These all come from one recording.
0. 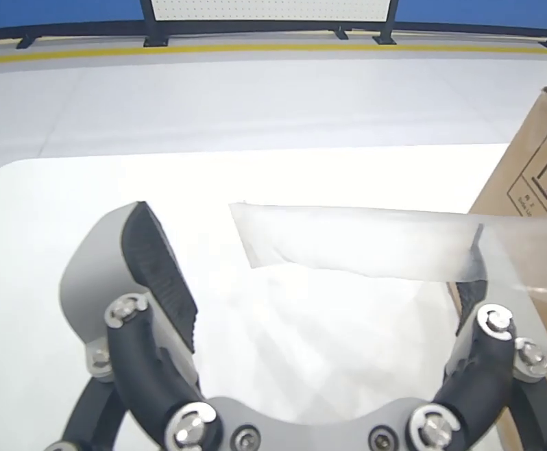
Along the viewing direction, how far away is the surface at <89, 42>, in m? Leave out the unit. 1.99
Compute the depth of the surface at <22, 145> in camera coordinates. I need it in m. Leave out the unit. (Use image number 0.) 1.39
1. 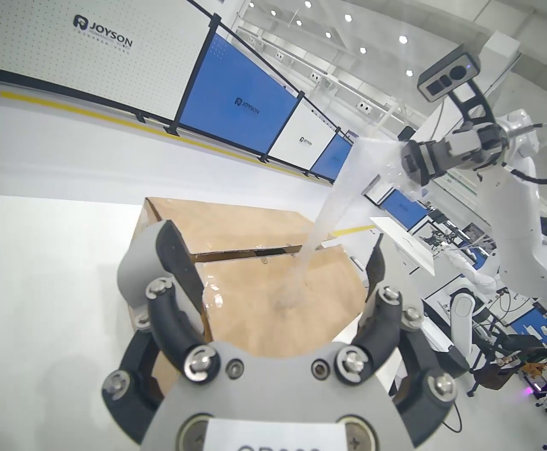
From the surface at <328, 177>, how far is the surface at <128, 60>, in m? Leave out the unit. 4.18
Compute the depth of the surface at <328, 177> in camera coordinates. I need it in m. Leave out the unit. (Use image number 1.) 4.96
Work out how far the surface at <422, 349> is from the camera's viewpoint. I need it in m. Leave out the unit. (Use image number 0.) 0.23
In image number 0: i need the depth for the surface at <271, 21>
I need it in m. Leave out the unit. 2.00
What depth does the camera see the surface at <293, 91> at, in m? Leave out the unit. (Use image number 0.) 1.68
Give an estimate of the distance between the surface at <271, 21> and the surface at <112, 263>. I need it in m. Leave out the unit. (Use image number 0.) 2.31
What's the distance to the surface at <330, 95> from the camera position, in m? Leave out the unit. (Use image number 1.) 5.99
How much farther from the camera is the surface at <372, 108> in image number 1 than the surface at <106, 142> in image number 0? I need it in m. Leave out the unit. 4.48
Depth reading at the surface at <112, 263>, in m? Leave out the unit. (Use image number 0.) 0.09
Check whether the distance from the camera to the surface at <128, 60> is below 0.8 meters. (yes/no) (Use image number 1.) no
